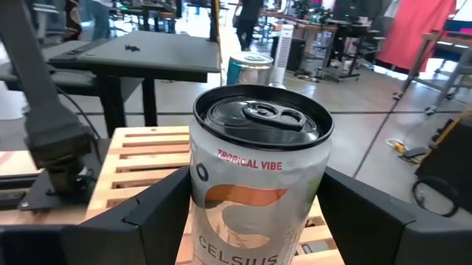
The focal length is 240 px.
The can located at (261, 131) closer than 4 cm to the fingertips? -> Yes.
